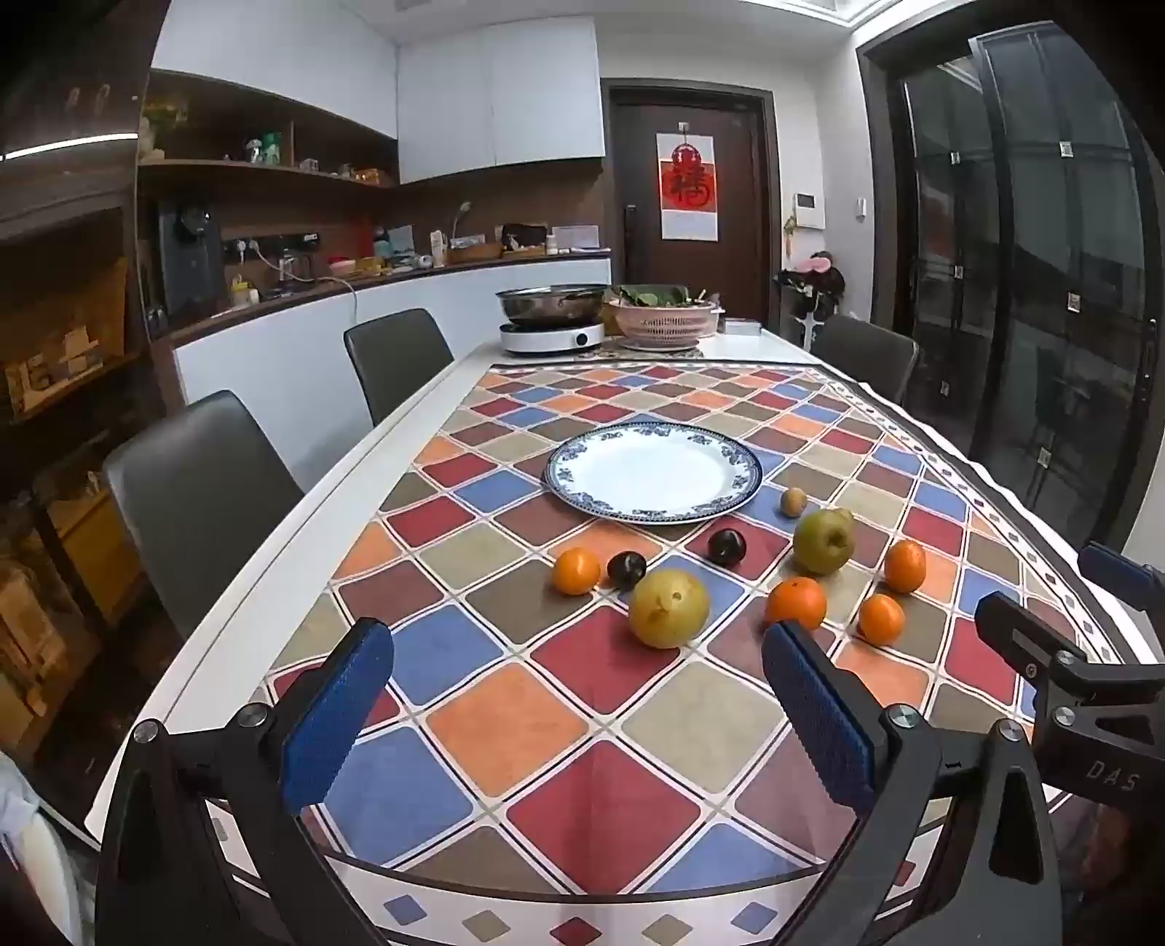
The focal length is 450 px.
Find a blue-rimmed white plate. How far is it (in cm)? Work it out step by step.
Pixel: (637, 471)
Opposite edges: (545, 473), (761, 473)
Size in the image = 761 − 545 = 216 px
Physical size ≈ 21.6 cm
Depth = focal length × physical size ÷ size in the image = 450 × 21.6 ÷ 216 = 45.0 cm
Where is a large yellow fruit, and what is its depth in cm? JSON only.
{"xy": [669, 602], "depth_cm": 23.9}
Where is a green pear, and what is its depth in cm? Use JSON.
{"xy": [823, 540], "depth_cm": 28.6}
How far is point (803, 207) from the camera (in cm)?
189.8
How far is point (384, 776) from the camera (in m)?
0.186
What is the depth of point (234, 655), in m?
0.249
